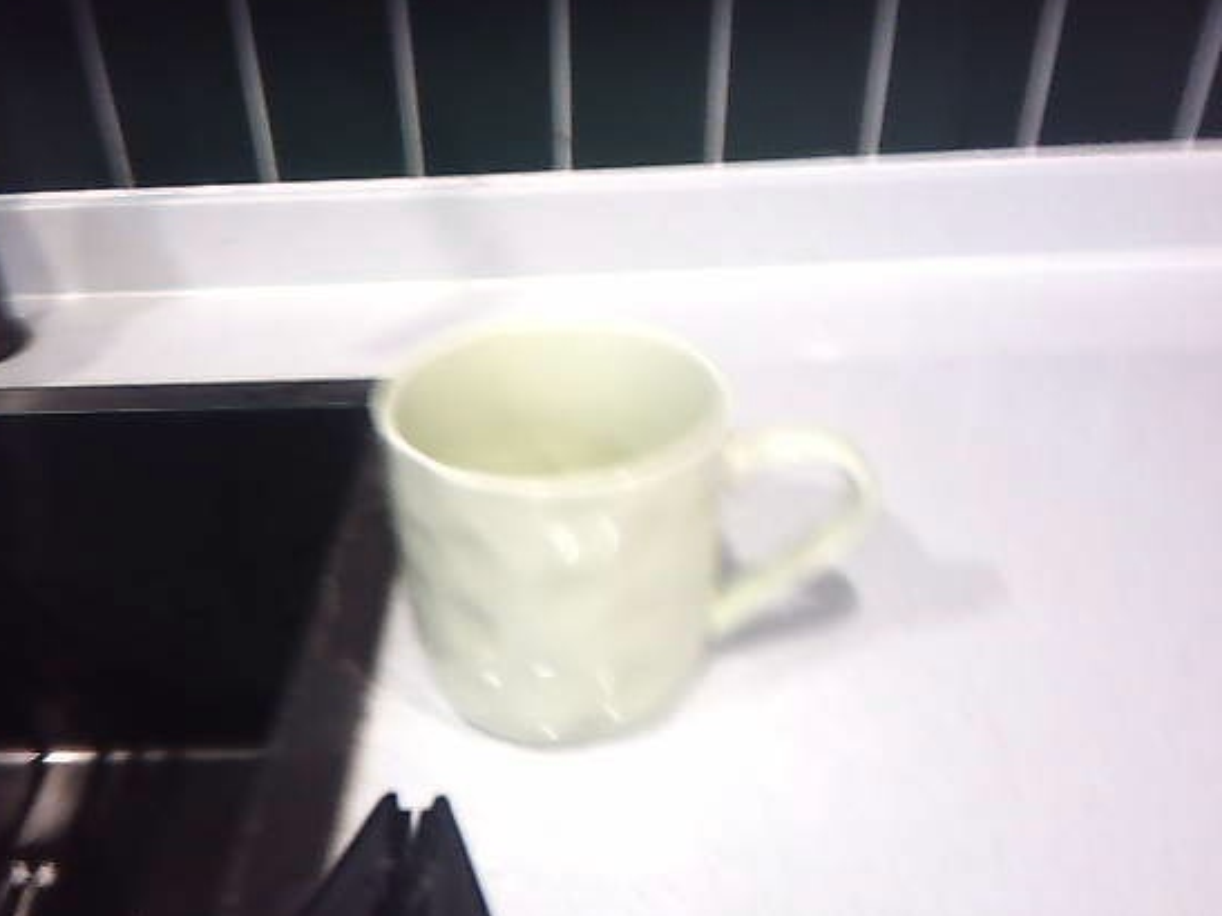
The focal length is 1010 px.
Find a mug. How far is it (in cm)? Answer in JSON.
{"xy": [564, 456], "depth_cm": 30.0}
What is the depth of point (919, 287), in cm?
51.6
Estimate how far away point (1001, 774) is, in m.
0.263
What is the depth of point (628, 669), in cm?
26.3
